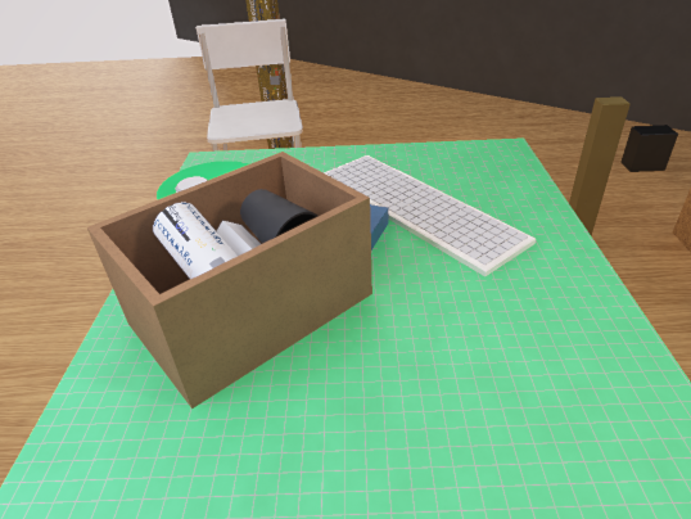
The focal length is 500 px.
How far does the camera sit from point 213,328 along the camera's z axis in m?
0.58

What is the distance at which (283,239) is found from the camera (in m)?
0.60

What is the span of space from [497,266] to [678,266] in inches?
69.76

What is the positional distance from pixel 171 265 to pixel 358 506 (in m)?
0.42

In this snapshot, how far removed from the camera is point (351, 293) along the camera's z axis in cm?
73.0

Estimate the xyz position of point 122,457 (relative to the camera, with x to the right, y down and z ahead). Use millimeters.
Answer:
(-249, 221, 572)

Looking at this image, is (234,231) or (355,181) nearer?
(234,231)

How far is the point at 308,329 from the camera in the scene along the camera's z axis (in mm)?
701

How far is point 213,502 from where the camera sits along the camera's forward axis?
52.5 centimetres

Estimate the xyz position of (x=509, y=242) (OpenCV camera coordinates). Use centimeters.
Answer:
(27.1, -2.9, 82.7)

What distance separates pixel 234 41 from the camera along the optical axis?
240.9cm

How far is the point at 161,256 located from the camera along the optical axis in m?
0.71

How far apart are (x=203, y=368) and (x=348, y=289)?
22.7cm

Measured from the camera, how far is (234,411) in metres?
0.61

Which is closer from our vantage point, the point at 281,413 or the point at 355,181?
the point at 281,413

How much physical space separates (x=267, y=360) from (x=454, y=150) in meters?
0.70

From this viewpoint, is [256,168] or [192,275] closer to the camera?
[192,275]
